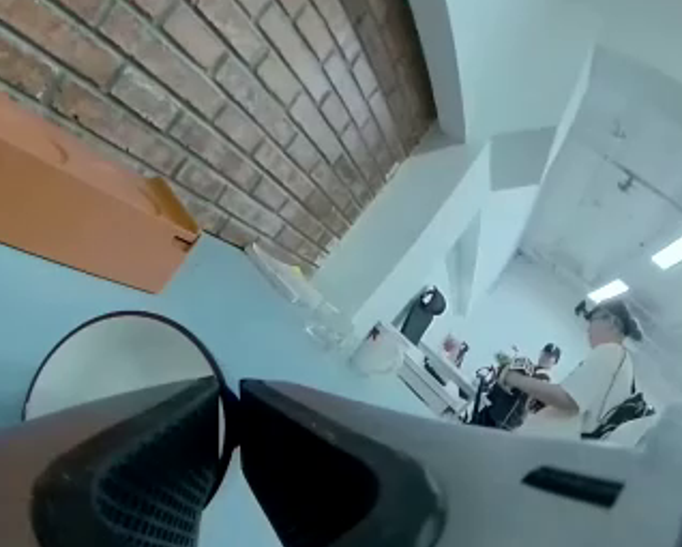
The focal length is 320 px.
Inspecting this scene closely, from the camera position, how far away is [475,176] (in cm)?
106.9

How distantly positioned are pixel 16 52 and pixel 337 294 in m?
0.96

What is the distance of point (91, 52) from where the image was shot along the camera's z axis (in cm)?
25.7

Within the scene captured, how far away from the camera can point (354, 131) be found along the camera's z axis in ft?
2.53

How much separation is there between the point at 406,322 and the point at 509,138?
1.56 metres

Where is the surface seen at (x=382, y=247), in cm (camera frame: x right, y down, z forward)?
(12.6, -7.6, 101.6)

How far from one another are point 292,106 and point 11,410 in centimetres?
62.6

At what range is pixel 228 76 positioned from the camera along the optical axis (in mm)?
433

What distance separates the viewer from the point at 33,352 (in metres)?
0.12

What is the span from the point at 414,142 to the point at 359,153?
29.1cm

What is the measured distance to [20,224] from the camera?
14.2 cm

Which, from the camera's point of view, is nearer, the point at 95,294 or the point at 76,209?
the point at 76,209

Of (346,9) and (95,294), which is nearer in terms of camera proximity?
(95,294)

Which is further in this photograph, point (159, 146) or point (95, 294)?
point (159, 146)

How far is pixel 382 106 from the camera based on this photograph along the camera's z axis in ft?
2.60

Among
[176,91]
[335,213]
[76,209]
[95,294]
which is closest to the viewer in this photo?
[76,209]

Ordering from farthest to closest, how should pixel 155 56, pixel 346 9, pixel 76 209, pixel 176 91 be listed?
pixel 346 9, pixel 176 91, pixel 155 56, pixel 76 209

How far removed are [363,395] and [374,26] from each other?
0.71 meters

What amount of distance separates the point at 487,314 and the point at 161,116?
4601mm

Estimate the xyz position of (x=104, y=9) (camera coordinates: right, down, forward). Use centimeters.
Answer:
(-25.8, -32.1, 23.6)

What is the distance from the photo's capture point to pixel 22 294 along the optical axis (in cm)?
13.4

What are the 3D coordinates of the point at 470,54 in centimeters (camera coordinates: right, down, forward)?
(34.4, -49.4, 70.0)

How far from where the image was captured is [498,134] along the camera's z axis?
967 mm
